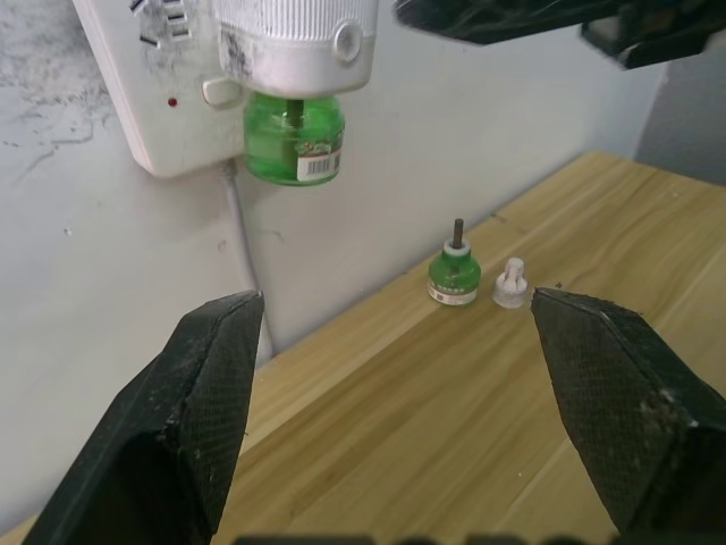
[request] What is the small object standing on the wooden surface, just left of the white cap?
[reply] It is a small green bottle with a dark wick sticking out of the top.
[request] Which has the larger distance to the camera, the green liquid bottle at 292,137 or the bare wick at 458,233?
[reply] the bare wick
[request] Give me the depth of the point at 297,60.
[reply] 15.3 cm
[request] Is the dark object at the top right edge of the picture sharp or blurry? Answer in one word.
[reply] Blurry
[request] Between the point at 606,341 and the point at 151,105, which is further from where the shot was taken?
[reply] the point at 151,105
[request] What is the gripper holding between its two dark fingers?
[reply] Nothing, it is empty
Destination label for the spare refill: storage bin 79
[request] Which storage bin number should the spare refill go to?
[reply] Bin 79
[request] How far does the small white cap at 512,283 lie from the point of view of this shot?
[reply] 37.0 cm
